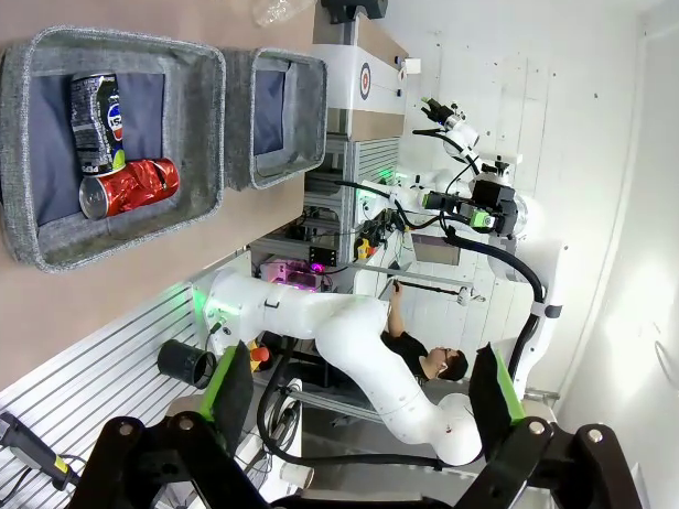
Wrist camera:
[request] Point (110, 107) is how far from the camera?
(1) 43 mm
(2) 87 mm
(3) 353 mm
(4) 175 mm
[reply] 3
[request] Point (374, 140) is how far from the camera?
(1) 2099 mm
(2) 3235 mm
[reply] 1
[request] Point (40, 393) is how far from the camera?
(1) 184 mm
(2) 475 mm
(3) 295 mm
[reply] 2
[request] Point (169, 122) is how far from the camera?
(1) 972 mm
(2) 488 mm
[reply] 2
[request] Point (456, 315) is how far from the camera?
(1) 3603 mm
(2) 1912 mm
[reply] 1
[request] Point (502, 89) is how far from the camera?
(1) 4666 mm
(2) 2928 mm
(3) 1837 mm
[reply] 2
